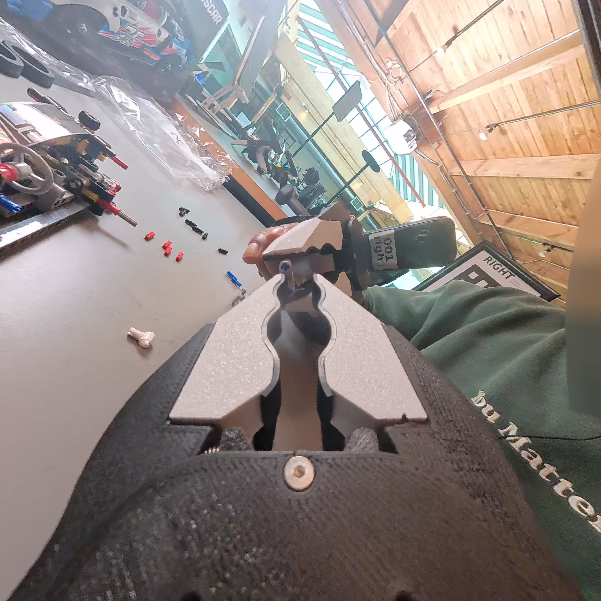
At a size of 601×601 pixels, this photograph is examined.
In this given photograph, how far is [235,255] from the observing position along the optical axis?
403 millimetres

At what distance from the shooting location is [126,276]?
20.1 cm

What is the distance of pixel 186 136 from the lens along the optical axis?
544mm

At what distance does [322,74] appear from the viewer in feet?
15.628

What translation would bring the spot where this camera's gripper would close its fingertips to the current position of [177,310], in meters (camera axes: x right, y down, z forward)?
(-0.106, 0.023, 0.066)

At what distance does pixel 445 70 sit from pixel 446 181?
73.16 inches

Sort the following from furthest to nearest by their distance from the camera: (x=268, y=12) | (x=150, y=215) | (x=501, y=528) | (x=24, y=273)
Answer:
(x=268, y=12)
(x=150, y=215)
(x=24, y=273)
(x=501, y=528)

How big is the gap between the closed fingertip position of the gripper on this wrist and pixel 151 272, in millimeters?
152

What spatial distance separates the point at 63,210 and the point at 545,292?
923 millimetres

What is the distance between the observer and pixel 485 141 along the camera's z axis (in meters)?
3.897

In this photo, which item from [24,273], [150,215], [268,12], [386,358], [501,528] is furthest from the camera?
[268,12]

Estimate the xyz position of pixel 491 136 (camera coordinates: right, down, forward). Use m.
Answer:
(2.834, -2.430, 3.740)

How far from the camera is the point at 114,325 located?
0.164m

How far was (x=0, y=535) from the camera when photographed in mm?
83

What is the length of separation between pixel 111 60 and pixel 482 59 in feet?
14.544

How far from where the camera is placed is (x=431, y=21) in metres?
3.226

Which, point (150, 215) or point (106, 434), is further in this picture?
point (150, 215)

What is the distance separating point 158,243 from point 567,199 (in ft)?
16.438

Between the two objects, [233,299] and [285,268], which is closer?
[285,268]

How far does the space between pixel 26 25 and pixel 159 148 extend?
0.191 meters

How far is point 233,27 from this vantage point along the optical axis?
2.870 meters

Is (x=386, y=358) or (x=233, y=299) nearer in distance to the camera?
(x=386, y=358)

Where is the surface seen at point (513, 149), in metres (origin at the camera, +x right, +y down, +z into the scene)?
(3.050, -2.162, 3.610)

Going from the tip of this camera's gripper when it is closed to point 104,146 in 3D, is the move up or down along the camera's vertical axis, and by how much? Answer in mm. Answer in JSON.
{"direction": "up", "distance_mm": 107}

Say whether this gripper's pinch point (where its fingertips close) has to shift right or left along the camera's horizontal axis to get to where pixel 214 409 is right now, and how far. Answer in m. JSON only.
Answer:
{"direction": "left", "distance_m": 0.023}

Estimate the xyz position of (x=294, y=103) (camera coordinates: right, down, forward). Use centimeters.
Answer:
(-12.0, -386.4, 495.2)
